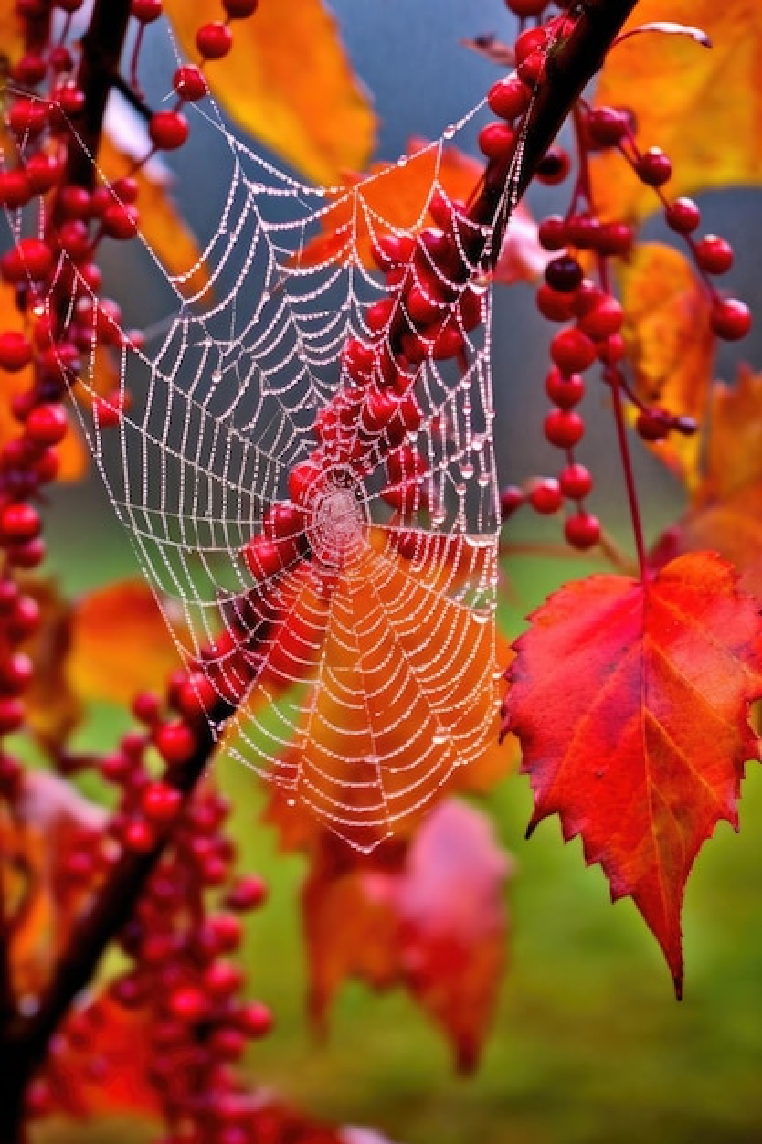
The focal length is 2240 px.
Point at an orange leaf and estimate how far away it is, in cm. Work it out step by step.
Pixel: (384, 695)
Edge pixels: (337, 830), (454, 538)
Size in the image = √((454 - 337)² + (830 - 538)²) = 315 px
Actual size ≈ 9.7 cm
Distance from the camera = focal length × actual size / size in the image = 2240 × 9.7 / 315 = 69.0 cm
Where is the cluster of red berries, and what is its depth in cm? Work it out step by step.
Pixel: (172, 923)
Edge pixels: (176, 675), (183, 1143)
Size in the image = √((183 - 176)² + (1143 - 675)²) = 468 px
Actual size ≈ 13.8 cm
Distance from the camera = focal length × actual size / size in the image = 2240 × 13.8 / 468 = 66.1 cm
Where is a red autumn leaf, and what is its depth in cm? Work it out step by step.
Pixel: (415, 921)
Edge pixels: (326, 834), (492, 1013)
Size in the image = √((492 - 326)² + (1013 - 834)²) = 244 px
Actual size ≈ 8.9 cm
Distance from the camera = focal length × actual size / size in the image = 2240 × 8.9 / 244 = 81.7 cm
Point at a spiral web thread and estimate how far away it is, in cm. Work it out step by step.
Pixel: (371, 574)
Edge pixels: (218, 125), (388, 832)
Size in the image = √((388 - 218)² + (832 - 125)²) = 727 px
Actual size ≈ 22.4 cm
Distance from the camera = focal length × actual size / size in the image = 2240 × 22.4 / 727 = 69.0 cm
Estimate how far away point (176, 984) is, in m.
0.655
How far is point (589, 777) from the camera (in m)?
0.495
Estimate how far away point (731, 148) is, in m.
0.641
